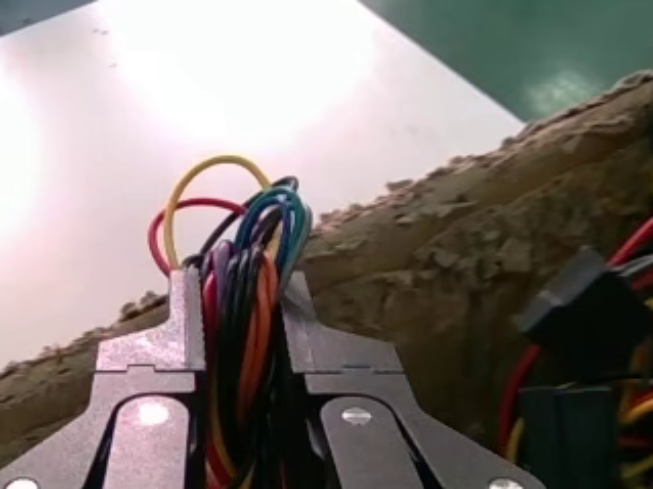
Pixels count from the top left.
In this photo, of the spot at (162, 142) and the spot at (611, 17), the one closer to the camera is the spot at (162, 142).
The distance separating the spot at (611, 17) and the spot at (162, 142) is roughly 57.6 inches.
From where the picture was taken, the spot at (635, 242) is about 7.7 inches away.
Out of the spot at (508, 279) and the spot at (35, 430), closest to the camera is the spot at (35, 430).
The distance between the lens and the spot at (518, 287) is 8.9 inches.
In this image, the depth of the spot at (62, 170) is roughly 27.4 inches.
